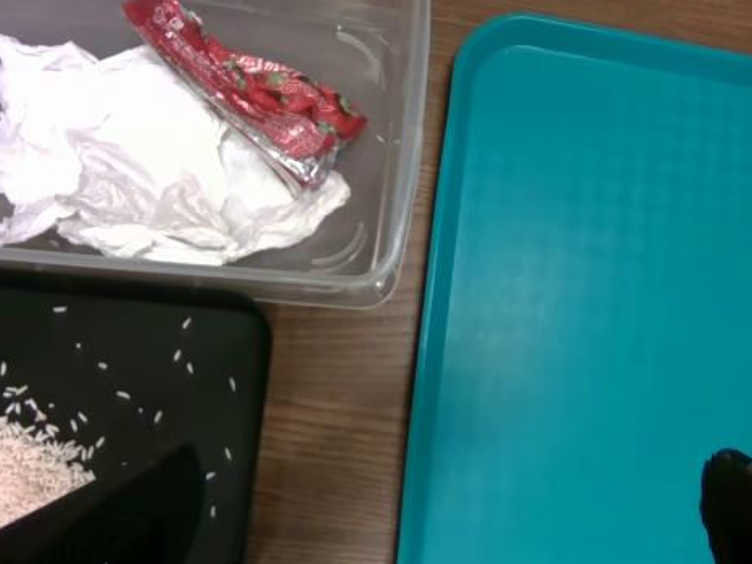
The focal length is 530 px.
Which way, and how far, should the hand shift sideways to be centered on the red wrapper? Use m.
left: 0.092
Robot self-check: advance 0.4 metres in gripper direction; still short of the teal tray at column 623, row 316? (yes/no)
No.
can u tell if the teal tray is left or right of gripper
right
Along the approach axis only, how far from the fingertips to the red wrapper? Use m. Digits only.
0.227
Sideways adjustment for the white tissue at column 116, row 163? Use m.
left: 0.181
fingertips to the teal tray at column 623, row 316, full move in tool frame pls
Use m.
right: 0.110, then down: 0.096, then forward: 0.227
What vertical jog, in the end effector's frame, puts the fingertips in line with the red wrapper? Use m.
up: 0.032
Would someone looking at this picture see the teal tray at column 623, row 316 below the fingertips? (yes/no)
No.
